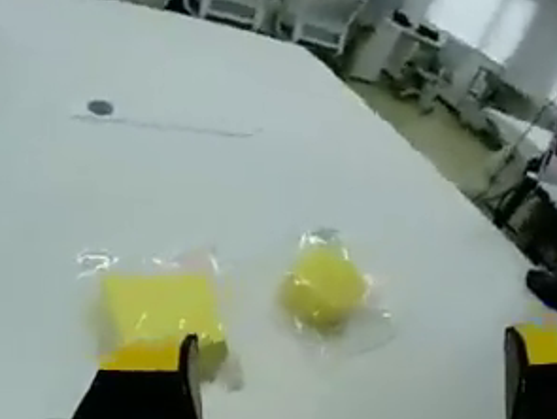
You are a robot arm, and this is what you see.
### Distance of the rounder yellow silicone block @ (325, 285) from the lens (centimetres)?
38.0

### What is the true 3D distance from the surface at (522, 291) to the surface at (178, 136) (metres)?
0.595

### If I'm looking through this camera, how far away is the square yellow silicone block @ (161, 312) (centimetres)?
28.5

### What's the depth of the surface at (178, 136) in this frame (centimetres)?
55.3

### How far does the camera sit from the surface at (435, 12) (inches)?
189.0

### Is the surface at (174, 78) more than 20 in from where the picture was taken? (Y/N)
Y

